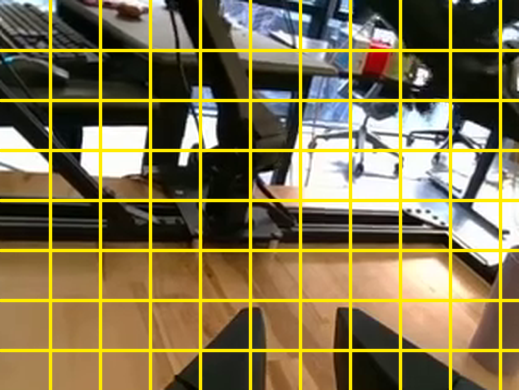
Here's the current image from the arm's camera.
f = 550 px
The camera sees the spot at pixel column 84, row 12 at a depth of 117.7 cm.
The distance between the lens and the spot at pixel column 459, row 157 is 437.6 cm.
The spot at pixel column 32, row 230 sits 61.8 cm from the camera.
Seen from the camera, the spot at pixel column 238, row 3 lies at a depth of 352.0 cm.
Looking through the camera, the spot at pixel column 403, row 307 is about 66.9 cm away.
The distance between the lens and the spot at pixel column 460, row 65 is 48.6 cm.
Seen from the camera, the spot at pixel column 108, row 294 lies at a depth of 56.4 cm.
